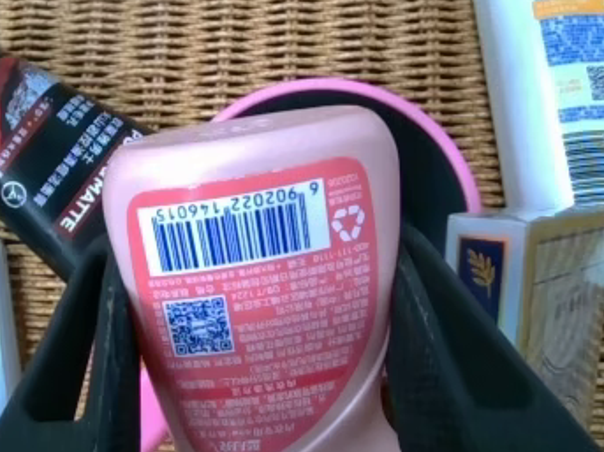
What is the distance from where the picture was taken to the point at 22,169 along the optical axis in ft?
0.617

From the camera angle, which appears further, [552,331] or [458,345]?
[552,331]

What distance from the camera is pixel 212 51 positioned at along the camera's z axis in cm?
24.7

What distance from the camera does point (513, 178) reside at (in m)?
0.213

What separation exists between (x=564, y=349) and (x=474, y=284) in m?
0.034

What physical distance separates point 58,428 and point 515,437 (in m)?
0.059

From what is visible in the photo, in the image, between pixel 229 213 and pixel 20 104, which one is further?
pixel 20 104

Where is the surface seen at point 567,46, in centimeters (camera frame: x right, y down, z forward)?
(8.9, -6.1, 21.6)

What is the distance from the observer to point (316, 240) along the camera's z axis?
0.315 ft

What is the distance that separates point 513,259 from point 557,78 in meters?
0.106

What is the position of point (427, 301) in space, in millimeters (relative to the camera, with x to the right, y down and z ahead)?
(20, 13, 98)

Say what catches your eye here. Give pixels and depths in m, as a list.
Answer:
- pink round dish (437, 148): 0.174 m
- pink bottle (257, 324): 0.097 m

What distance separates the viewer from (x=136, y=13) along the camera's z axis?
24.9cm

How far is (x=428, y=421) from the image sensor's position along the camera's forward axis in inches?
3.49

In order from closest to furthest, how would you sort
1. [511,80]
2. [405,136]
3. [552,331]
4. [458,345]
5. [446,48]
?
[458,345], [552,331], [405,136], [511,80], [446,48]

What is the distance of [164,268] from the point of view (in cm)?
9.3

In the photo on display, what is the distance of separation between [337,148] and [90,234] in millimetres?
127

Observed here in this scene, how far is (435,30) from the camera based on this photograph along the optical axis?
0.255 m
